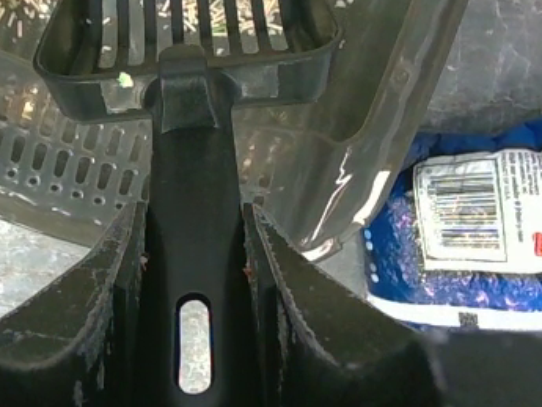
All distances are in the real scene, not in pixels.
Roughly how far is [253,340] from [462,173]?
261mm

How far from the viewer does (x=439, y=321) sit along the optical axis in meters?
0.34

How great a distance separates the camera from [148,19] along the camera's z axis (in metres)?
0.23

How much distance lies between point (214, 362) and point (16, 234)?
27.0cm

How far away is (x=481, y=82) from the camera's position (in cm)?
35.4

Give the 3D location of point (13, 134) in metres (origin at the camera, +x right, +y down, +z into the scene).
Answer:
(-0.114, -0.030, 0.259)

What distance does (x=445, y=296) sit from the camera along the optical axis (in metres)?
0.33

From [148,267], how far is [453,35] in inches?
8.46

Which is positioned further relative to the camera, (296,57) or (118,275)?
(296,57)

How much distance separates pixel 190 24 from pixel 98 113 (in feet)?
0.24

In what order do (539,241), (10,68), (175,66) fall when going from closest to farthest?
(175,66), (10,68), (539,241)

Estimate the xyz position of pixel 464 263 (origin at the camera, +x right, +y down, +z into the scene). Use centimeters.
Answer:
(9.6, 2.9, 32.5)

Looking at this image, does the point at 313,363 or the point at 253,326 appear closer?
the point at 313,363

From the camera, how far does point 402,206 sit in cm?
33.0

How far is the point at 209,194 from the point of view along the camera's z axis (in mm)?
137

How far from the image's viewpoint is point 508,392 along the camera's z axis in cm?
3.5

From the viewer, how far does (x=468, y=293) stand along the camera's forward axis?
32.8 centimetres

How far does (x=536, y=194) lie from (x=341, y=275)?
119mm

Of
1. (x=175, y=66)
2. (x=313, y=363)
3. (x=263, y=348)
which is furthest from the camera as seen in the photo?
(x=175, y=66)

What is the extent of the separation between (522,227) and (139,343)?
270 millimetres

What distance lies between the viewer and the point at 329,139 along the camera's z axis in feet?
0.90

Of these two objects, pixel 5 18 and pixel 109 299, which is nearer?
pixel 109 299

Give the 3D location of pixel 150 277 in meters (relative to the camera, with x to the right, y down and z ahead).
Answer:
(-0.020, 0.012, 0.100)
